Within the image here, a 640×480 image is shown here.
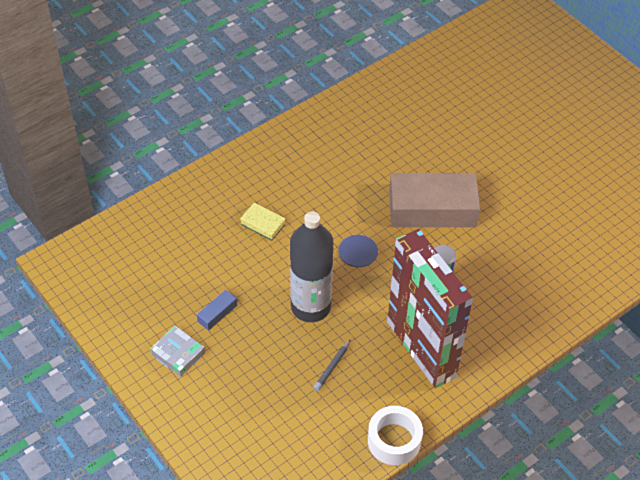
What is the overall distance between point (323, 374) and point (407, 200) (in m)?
0.464

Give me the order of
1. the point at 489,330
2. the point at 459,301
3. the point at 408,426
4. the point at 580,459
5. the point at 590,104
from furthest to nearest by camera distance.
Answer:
the point at 580,459 > the point at 590,104 > the point at 489,330 > the point at 408,426 > the point at 459,301

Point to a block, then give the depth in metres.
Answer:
(216, 310), 2.554 metres

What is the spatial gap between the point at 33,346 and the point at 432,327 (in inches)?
65.24

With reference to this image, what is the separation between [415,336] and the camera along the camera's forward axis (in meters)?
2.463

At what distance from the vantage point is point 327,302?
254.6 cm

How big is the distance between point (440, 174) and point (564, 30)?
2.173 ft

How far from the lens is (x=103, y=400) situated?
349.9cm

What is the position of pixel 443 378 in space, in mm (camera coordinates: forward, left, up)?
(2466, -254, -285)

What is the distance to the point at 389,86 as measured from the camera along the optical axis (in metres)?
3.000

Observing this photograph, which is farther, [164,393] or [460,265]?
[460,265]

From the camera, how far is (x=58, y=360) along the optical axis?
3578 millimetres

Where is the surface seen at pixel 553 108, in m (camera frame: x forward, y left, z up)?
(2.963, -0.577, 0.325)

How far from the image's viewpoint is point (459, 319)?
2.300m

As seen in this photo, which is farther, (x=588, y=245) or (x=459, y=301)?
(x=588, y=245)

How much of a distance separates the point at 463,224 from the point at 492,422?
95.1 cm

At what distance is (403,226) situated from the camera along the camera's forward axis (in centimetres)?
273.2

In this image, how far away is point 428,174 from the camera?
2.743 m
